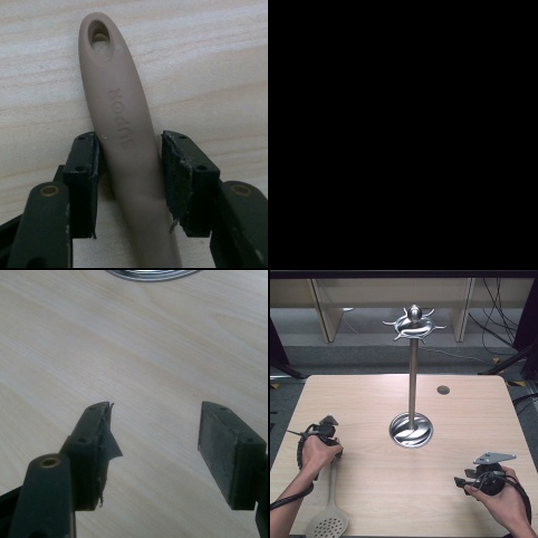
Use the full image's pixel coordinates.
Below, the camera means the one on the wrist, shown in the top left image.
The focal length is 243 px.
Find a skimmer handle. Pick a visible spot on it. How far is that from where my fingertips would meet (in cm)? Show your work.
Where the fingertips would meet: pixel (131, 150), depth: about 11.4 cm
Skimmer handle: pixel (125, 129), depth: about 8.6 cm
Ahead = object depth - fingertip depth = 8.6 - 11.4 = -2.8 cm
Right of the fingertips: about -0.4 cm
Down from the fingertips: about -0.9 cm
Total distance = sqrt(ahead^2 + right^2 + down^2) = sqrt((-2.8)^2 + (-0.4)^2 + (-0.9)^2) = 3.0 cm
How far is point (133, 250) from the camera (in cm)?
11.5
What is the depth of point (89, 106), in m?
0.089
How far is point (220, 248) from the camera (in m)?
0.065
